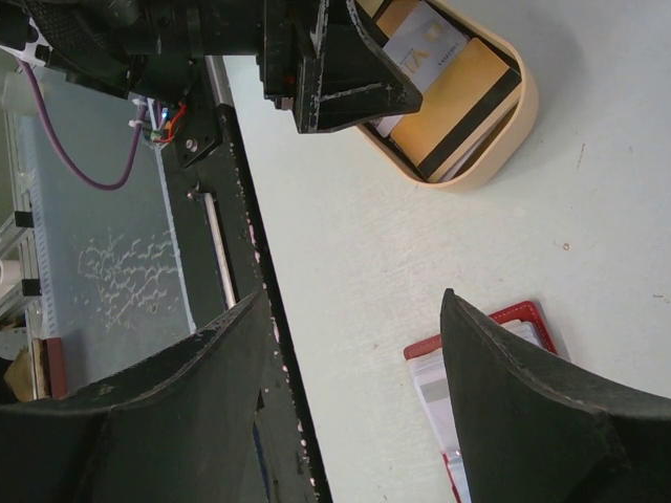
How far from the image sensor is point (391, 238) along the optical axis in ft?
1.172

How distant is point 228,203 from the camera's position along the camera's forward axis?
1.572 ft

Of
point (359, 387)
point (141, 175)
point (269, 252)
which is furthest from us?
point (141, 175)

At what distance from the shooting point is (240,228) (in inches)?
18.34

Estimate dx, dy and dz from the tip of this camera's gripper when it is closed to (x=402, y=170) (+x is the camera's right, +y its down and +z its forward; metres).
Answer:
(0.039, -0.072, 0.155)

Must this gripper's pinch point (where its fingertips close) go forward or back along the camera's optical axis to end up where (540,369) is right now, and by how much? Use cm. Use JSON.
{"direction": "back", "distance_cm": 6.7}

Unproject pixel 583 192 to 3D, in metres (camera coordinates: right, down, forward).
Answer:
(0.154, -0.037, 0.272)

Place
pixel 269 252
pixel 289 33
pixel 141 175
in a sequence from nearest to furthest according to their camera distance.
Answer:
pixel 289 33 → pixel 269 252 → pixel 141 175

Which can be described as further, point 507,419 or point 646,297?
point 646,297

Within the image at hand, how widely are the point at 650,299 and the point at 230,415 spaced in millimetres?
250

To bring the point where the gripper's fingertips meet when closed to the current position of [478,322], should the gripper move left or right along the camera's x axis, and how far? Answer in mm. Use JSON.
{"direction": "right", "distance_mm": 30}

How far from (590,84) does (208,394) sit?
290mm

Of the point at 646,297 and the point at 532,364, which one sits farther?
the point at 646,297

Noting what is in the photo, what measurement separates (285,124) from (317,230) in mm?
111

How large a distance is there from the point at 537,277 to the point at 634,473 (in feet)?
0.843

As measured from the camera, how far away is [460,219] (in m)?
0.321

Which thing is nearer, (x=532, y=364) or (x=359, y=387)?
(x=532, y=364)

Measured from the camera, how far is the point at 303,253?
414 mm

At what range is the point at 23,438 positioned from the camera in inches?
1.76

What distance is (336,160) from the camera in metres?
0.395

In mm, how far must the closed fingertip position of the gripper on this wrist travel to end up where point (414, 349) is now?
200

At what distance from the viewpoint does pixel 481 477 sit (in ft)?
0.329

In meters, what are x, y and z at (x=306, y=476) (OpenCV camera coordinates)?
(-0.025, 0.199, 0.400)

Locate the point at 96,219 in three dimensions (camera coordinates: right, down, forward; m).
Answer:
(-0.335, -0.045, 0.651)

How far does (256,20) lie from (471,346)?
0.697ft

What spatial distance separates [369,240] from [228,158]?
0.651ft

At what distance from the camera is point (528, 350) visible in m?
0.093
